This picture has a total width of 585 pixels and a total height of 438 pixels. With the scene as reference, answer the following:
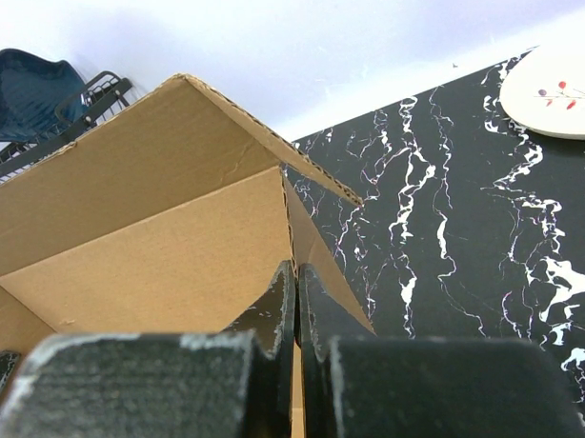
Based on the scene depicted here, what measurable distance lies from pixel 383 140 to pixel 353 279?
0.233 m

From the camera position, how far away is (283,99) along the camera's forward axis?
0.647 m

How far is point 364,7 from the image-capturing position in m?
0.518

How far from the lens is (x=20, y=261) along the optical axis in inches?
9.37

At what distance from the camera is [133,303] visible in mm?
235

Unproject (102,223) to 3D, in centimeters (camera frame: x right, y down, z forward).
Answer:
(-9.9, 0.2, 19.6)

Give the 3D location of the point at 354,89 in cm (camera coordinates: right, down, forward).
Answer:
(10.2, -21.1, 61.1)

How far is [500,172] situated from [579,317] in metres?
0.171

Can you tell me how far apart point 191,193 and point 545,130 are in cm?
37.3

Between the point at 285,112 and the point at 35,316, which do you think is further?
the point at 285,112

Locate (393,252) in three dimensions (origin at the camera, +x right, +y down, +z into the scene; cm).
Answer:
(10.6, 3.6, 38.8)

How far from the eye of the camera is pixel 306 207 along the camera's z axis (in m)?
0.522

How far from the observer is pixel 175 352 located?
0.109ft

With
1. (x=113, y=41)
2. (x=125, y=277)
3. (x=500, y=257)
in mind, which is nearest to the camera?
(x=125, y=277)

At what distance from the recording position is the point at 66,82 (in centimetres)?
65.3

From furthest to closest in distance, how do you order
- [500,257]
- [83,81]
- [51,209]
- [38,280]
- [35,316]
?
[83,81], [500,257], [35,316], [38,280], [51,209]

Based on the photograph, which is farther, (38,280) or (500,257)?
(500,257)

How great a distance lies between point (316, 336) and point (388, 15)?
0.557 m

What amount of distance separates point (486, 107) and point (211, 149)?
1.415ft

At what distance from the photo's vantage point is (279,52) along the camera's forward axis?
587 mm

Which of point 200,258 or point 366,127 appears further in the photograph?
point 366,127

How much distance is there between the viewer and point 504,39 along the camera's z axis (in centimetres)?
51.4

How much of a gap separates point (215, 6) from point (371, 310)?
485 mm
